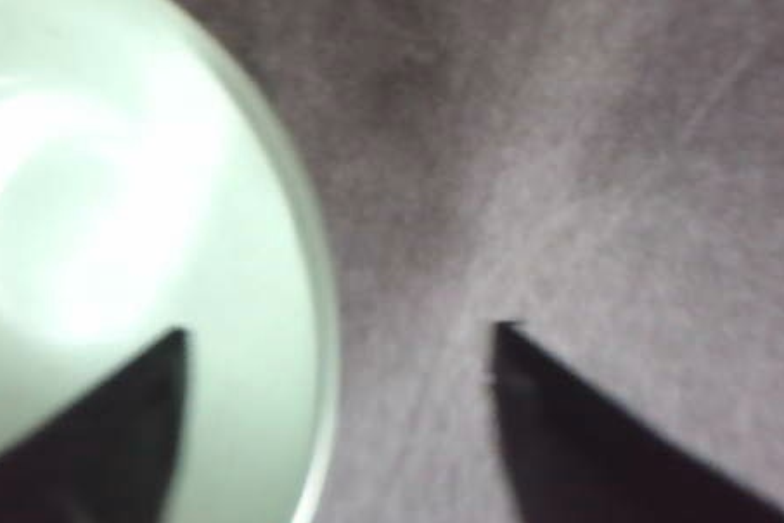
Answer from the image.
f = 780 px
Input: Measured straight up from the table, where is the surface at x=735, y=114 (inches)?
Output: It's 0.0 inches up.
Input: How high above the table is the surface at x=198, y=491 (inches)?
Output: It's 0.8 inches up.
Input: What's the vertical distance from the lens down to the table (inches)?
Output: It's 6.4 inches up.
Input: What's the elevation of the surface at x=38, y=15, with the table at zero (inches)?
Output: It's 0.8 inches up.
